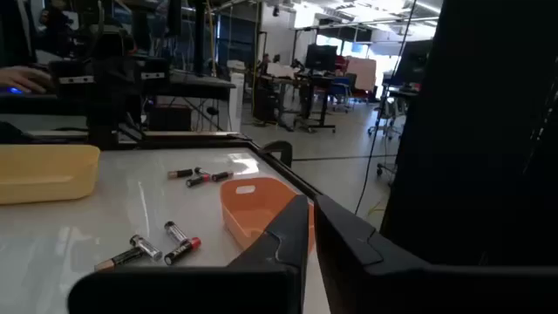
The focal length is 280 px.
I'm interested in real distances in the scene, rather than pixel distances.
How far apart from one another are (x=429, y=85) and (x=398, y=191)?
1.907 ft

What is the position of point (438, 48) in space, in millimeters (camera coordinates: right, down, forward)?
(765, -541, 1369)

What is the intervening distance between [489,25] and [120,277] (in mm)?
1602

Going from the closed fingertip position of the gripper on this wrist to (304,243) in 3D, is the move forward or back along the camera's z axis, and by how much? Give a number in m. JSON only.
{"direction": "back", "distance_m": 0.039}

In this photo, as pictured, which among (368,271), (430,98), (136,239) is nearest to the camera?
(368,271)

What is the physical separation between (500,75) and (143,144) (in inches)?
55.28

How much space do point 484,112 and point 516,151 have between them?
0.690 ft

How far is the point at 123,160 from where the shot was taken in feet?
2.00

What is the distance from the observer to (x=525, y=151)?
118.6 cm

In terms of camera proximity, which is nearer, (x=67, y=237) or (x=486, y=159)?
(x=67, y=237)

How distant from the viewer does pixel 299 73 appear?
4.94 m

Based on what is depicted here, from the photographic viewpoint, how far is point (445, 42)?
1.34m

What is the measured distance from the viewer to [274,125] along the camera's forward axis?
16.648 feet

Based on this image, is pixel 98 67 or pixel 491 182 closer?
pixel 98 67

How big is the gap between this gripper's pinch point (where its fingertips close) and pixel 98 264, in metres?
0.31

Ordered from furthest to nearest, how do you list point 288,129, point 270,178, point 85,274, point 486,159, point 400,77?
point 288,129 > point 400,77 > point 486,159 > point 270,178 > point 85,274

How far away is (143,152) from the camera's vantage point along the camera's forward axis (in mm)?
671

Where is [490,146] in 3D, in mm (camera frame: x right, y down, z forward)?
(936, -56, 1255)

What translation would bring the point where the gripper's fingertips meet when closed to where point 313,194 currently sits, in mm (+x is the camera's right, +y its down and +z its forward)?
(52, 48, 437)

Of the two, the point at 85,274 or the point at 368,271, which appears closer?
the point at 368,271

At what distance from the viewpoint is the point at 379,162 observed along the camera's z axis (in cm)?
368.4

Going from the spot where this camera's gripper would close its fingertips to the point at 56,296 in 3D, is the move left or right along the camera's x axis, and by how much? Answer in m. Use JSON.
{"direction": "left", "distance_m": 0.226}

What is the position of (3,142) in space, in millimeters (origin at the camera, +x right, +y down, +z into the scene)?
(-552, -34, 559)

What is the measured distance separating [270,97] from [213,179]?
4577 millimetres

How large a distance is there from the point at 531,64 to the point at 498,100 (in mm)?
168

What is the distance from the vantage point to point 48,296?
0.27m

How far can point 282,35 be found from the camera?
5.11 metres
